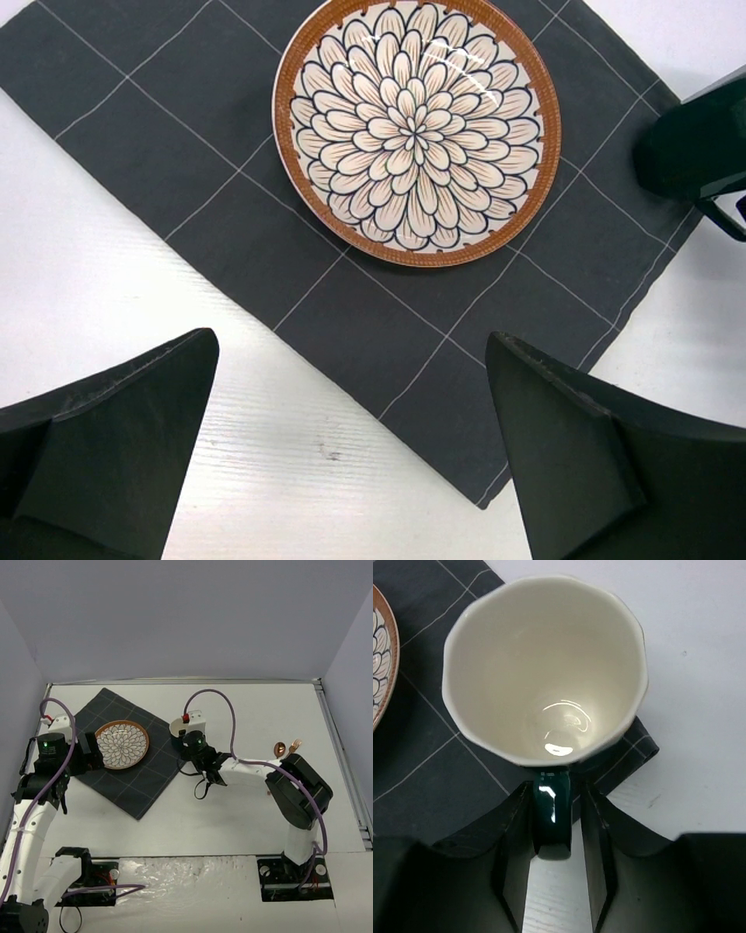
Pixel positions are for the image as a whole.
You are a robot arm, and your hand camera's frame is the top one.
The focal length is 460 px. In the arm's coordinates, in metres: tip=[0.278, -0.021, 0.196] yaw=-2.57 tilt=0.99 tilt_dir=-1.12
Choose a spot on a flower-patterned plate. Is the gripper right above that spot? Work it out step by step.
Flower-patterned plate: pixel (418, 123)
Where the gripper would land: (315, 335)
Offset right in the image ≈ 0.073 m
Offset up in the image ≈ 0.158 m
Image right, in the arm's axes = (cos(yaw), sin(yaw)) = (cos(-2.57), sin(-2.57)) = (-0.841, -0.541)
Image up, in the arm's axes = (-sin(yaw), cos(yaw)) = (0.541, -0.841)
Move = offset right × image right + offset up × image up = 0.073 × (-0.841, -0.541) + 0.158 × (0.541, -0.841) = (0.024, -0.172) m
New position = tip + move = (0.278, -0.021) + (0.024, -0.172) = (0.302, -0.193) m
Length of the move = √(0.024² + (-0.172)²) = 0.174 m
Lined up (within 0.02 m)? 0.174 ≥ 0.02, so no
